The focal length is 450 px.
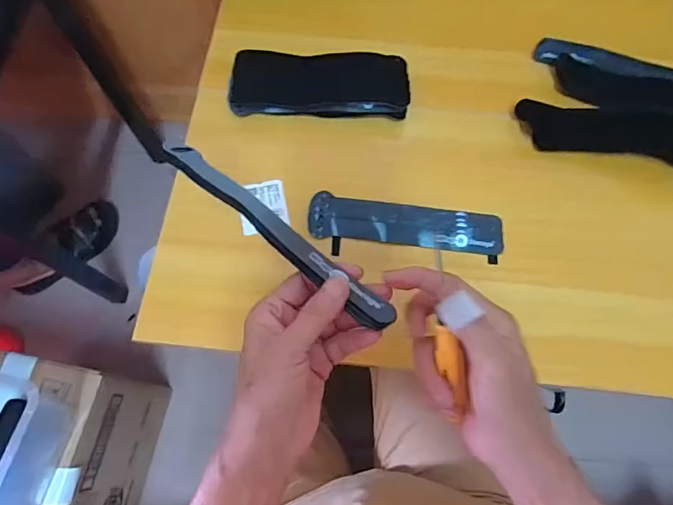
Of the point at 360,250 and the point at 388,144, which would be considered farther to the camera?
the point at 388,144

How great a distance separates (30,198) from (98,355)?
362 mm

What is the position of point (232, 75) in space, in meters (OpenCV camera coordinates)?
(-0.120, -0.205, 0.522)

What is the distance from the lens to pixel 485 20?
63.1cm

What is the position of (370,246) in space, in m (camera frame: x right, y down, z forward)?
(0.035, -0.006, 0.467)

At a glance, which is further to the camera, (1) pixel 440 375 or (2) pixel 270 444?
(1) pixel 440 375

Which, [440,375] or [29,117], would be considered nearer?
[440,375]

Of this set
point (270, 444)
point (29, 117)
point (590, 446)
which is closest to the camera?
point (270, 444)

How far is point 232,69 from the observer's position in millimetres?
526

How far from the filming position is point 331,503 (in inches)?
15.34

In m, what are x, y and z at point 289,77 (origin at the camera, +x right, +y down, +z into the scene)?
(-0.054, -0.202, 0.520)

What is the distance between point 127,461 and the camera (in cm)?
76.9

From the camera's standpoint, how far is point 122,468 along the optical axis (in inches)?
29.54

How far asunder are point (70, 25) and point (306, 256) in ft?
2.39

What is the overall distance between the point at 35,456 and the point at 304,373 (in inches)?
21.25

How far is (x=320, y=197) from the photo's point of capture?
1.567 feet

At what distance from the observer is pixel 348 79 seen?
1.693 feet

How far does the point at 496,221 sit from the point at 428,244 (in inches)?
3.01

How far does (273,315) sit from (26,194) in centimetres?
67.2

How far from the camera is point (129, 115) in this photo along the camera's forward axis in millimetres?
915

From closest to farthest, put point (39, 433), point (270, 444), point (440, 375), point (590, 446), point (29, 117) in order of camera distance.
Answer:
point (270, 444) → point (440, 375) → point (39, 433) → point (29, 117) → point (590, 446)

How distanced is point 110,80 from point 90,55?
63mm

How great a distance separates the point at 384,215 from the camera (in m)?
0.48
